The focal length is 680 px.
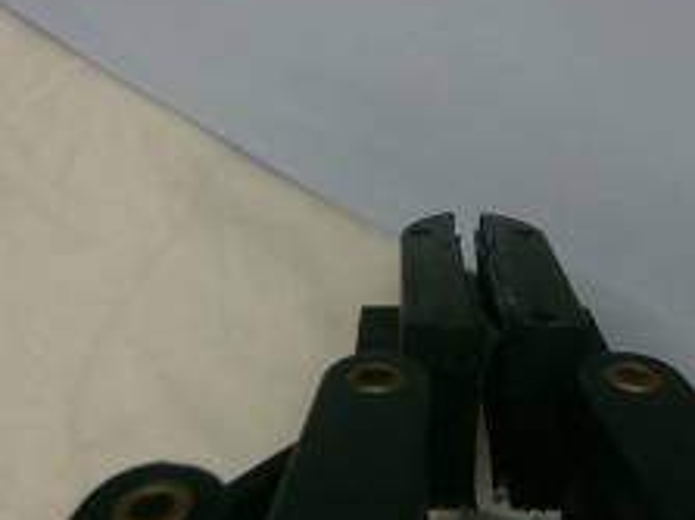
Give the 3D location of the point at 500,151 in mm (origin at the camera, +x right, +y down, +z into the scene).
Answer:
(35, -25, 150)

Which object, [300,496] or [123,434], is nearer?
[300,496]

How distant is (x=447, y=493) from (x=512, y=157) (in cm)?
9.0

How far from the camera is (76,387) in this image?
5.47 inches

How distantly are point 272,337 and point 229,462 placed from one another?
0.089 feet

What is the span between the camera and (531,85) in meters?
0.156

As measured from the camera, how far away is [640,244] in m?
0.137

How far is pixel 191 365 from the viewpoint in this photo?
5.33 inches

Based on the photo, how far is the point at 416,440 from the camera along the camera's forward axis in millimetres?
63

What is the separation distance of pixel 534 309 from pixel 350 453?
2.9cm

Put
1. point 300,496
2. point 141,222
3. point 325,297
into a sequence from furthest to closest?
point 141,222 > point 325,297 > point 300,496

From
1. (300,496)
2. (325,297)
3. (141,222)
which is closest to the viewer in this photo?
(300,496)

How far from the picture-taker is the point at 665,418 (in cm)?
6.3

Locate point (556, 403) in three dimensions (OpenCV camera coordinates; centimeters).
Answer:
(2.4, 1.6, 7.6)

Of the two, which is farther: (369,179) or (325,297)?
(369,179)

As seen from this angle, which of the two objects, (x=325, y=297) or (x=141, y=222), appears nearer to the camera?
(x=325, y=297)

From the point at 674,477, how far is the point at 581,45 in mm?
128

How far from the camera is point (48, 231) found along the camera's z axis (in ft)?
0.504

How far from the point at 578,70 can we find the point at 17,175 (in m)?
0.133

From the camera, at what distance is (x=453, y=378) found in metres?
0.078

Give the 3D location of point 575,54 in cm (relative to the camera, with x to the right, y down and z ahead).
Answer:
(5.5, -5.0, 15.7)

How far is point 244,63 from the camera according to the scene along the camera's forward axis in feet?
0.549
